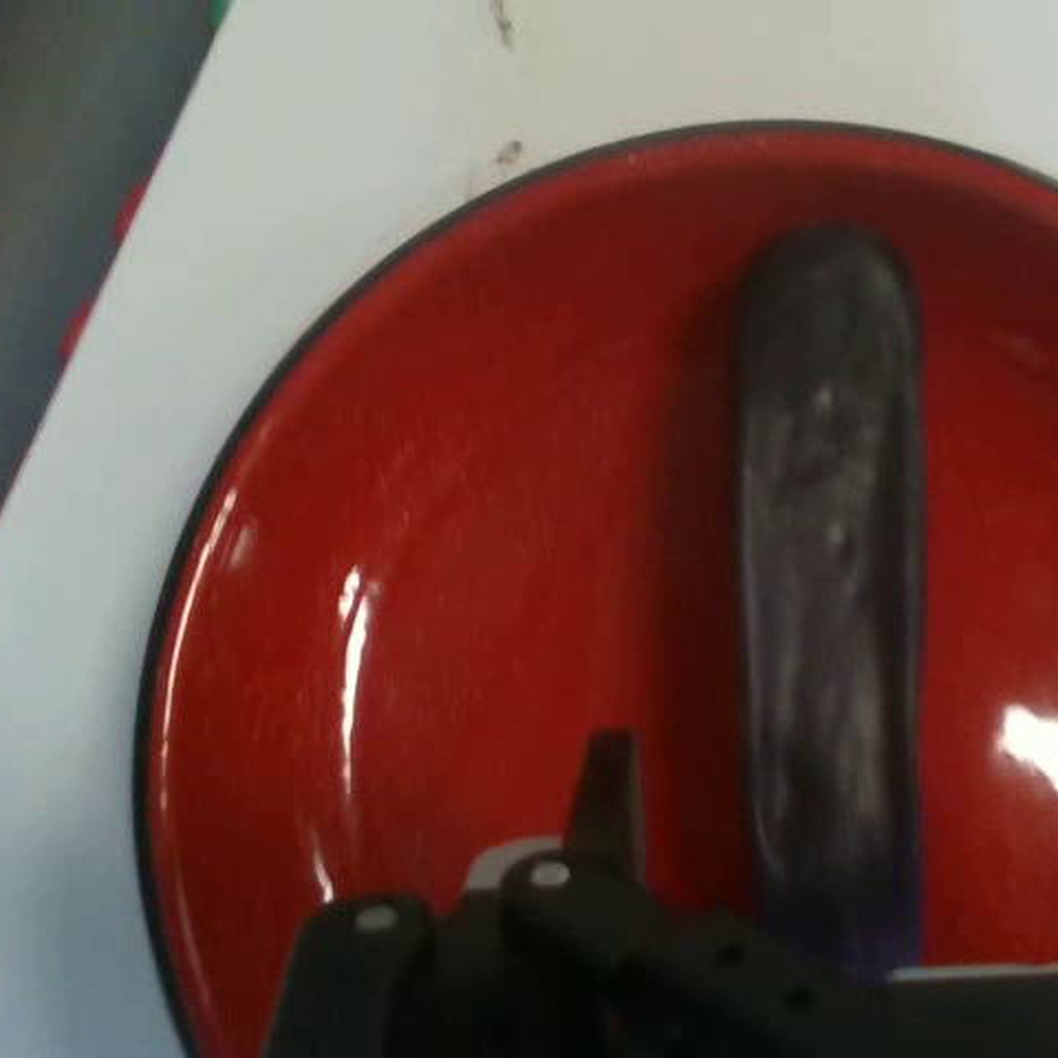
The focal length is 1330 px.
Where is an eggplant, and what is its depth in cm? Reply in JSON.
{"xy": [829, 598], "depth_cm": 25.2}
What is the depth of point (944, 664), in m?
0.282
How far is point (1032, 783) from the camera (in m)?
0.278
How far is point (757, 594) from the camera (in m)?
0.252
